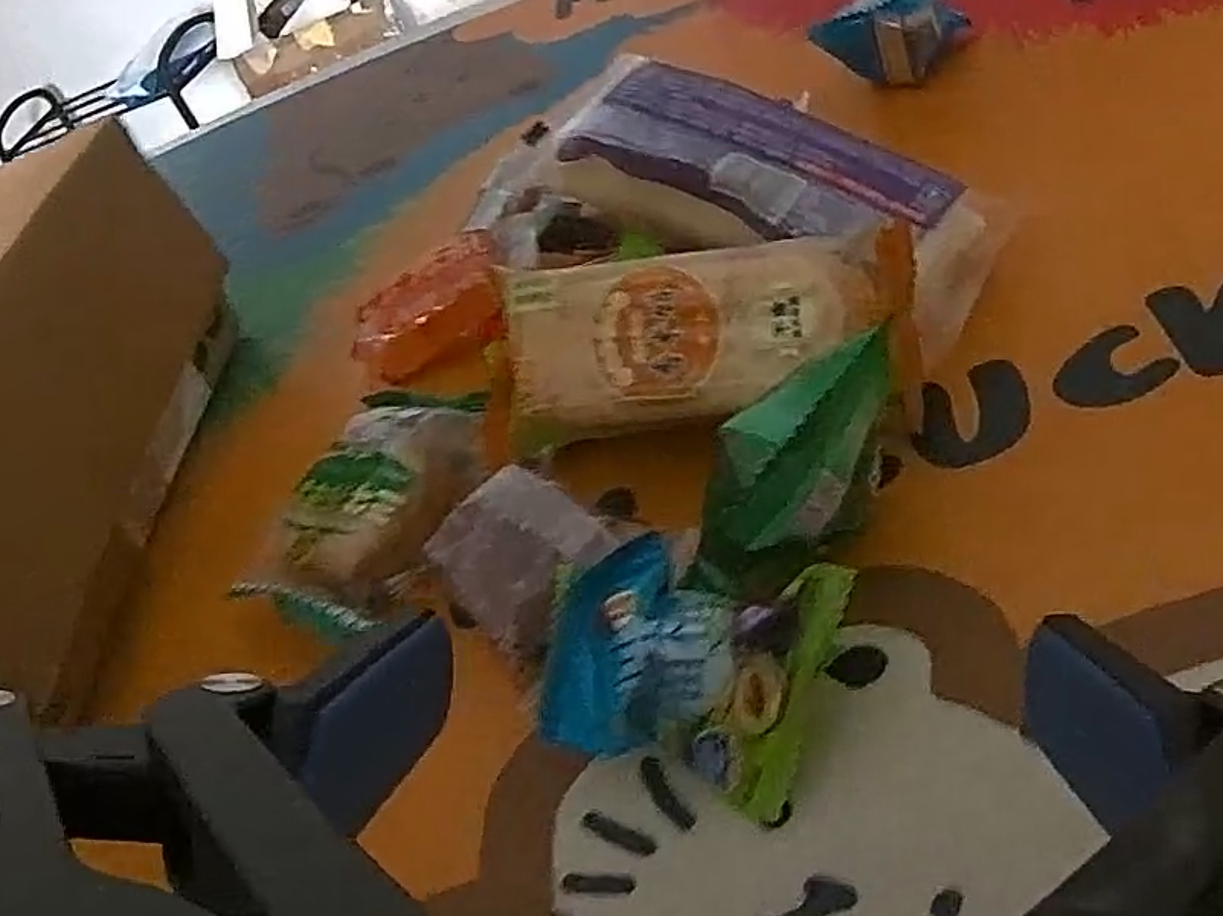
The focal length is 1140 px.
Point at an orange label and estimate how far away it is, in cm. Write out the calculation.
Pixel: (658, 334)
Endpoints: (658, 265), (658, 398)
Apparent size = 398 - 265 = 133 px
Real size: about 3.1 cm
Depth = focal length * real size / apparent size = 1140 * 3.1 / 133 = 26.6 cm
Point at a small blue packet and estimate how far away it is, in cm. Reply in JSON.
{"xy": [894, 38], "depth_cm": 36.0}
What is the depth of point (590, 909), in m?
0.20
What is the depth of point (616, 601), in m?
0.22
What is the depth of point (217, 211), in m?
0.53
